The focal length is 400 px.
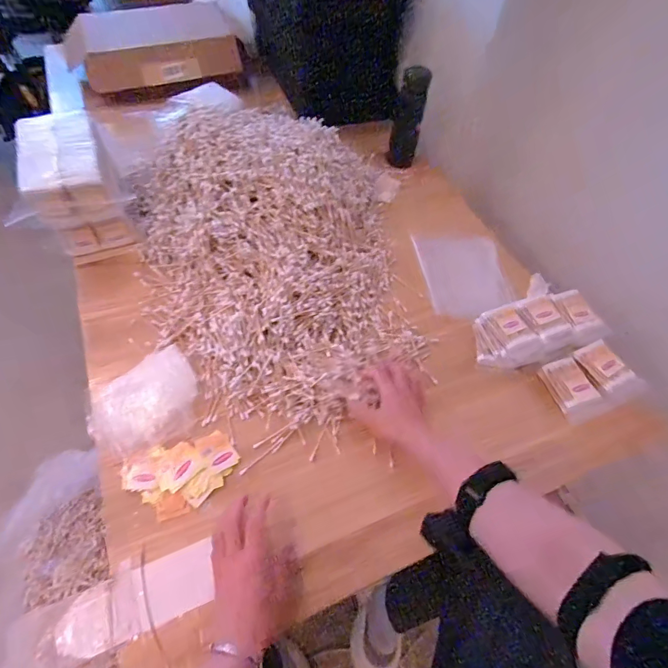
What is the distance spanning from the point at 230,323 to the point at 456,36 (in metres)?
0.710

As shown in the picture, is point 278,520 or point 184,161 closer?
point 278,520

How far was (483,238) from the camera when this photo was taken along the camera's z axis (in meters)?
0.754

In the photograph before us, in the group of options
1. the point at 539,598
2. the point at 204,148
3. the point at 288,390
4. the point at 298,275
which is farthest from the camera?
the point at 204,148

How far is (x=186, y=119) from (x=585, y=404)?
824 millimetres

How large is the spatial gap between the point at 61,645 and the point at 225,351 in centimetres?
36.4

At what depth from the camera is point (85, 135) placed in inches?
25.10

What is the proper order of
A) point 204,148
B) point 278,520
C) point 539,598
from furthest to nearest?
point 204,148, point 278,520, point 539,598

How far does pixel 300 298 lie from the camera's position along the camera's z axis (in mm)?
615

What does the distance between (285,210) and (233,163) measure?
0.417 feet

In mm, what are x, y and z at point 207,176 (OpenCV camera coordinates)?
(-219, -273, 683)

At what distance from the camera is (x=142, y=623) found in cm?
43.0

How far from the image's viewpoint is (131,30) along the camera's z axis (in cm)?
98.8

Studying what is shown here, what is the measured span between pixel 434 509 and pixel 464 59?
0.828 m

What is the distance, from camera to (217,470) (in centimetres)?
51.4

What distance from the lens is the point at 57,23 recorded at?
1.351 meters

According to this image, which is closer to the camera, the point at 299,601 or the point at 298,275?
the point at 299,601

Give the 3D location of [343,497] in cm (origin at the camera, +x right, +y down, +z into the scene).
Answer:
(1.2, 21.7, 52.4)

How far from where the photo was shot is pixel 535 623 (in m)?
0.306

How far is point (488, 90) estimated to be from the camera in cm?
77.0

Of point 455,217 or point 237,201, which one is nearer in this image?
point 237,201

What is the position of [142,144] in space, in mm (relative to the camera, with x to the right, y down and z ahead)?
(-490, -483, 1008)

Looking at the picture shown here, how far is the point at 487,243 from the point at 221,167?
1.660ft
